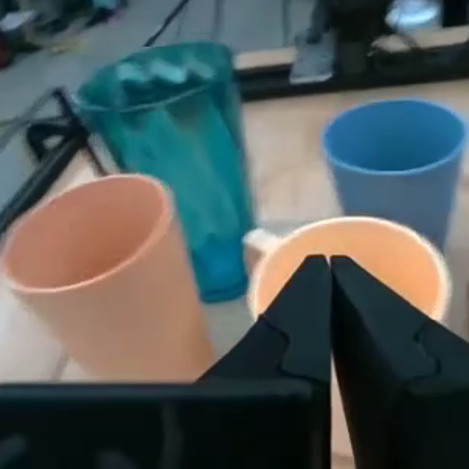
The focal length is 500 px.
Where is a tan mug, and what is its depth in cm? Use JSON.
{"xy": [112, 222], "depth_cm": 25.4}
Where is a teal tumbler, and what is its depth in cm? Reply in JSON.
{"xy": [166, 81], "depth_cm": 31.6}
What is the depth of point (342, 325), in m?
0.087
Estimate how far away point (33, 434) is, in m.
0.036
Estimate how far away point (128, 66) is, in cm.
31.0
